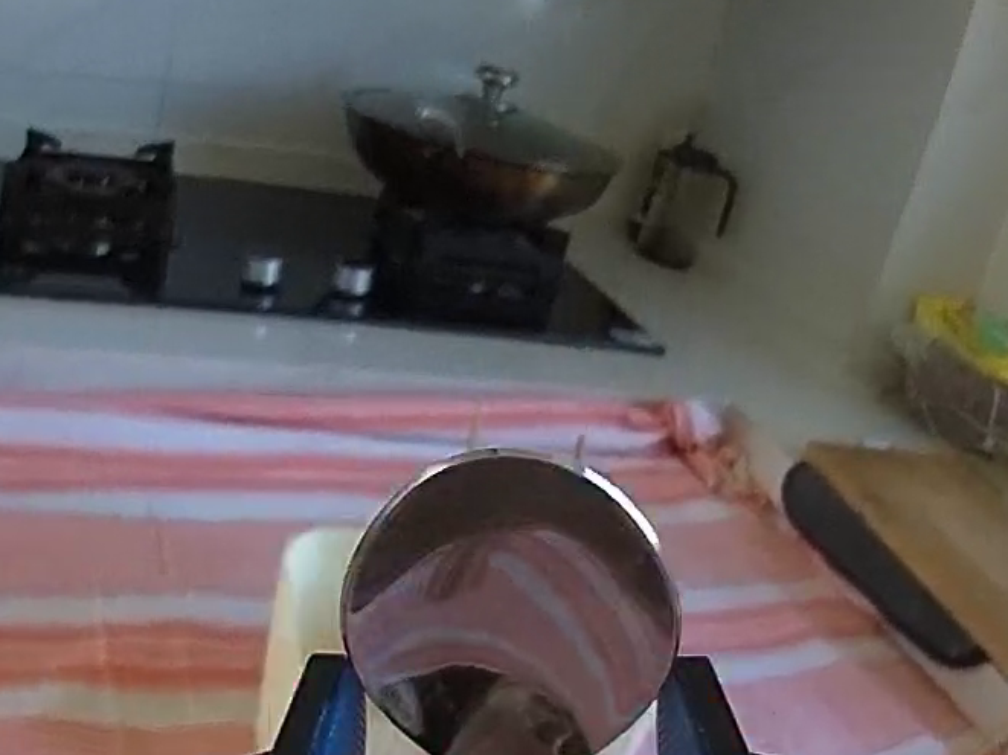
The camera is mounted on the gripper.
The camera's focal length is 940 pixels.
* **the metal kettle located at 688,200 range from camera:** 130 centimeters
